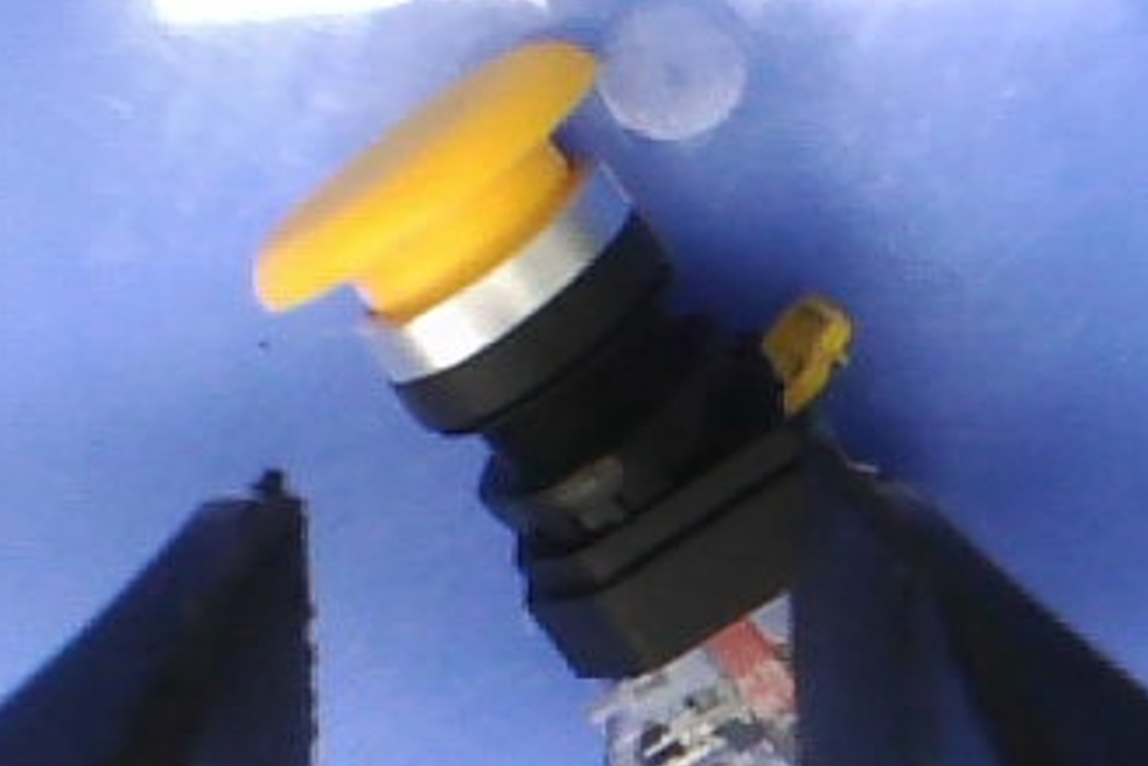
1. Camera distance of the yellow-capped push-button switch? Answer in centimeters. Roughly is fine.
15cm
2. So how long's the yellow-capped push-button switch? Answer in centimeters. Roughly is fine.
3cm
